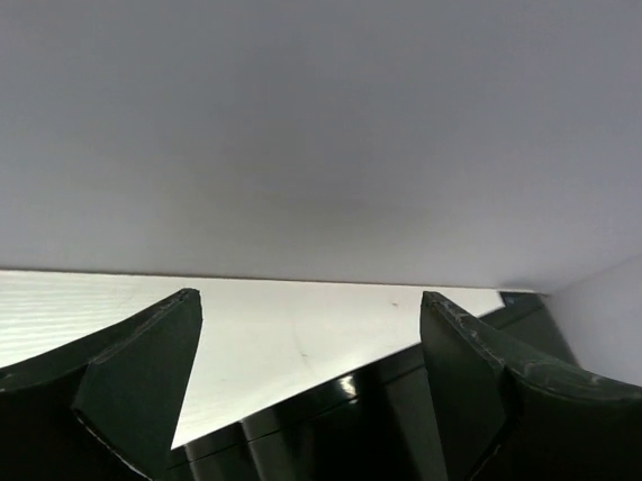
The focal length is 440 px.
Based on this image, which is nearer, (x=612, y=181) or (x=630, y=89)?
(x=630, y=89)

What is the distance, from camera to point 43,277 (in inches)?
10.71

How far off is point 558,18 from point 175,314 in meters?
0.197

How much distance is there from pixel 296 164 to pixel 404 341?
25.9cm

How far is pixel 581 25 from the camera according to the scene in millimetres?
197

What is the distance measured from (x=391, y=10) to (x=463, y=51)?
45 mm

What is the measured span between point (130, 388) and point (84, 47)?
0.118m

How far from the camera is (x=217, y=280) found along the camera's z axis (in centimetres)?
34.7

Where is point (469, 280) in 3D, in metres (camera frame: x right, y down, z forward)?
(0.182, 0.049, 0.539)

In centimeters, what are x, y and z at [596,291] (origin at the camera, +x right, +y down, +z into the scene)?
(40.6, 7.5, 64.0)

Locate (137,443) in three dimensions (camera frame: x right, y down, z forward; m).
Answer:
(-0.042, 0.047, 0.100)

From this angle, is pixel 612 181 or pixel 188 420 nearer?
pixel 188 420

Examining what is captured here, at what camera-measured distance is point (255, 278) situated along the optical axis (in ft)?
1.216

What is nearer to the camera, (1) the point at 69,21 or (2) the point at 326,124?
(1) the point at 69,21

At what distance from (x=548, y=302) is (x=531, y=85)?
0.562m

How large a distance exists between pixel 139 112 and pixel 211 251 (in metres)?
0.141

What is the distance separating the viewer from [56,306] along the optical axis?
0.880 feet

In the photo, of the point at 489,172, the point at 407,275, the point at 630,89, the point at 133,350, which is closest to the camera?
the point at 133,350

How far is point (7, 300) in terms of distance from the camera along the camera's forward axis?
25.4 cm

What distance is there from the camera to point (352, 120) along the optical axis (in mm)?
220

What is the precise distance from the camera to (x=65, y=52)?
15.0 cm

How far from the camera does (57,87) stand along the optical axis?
0.530 feet

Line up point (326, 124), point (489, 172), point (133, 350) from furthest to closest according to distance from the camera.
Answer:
point (489, 172) > point (326, 124) > point (133, 350)
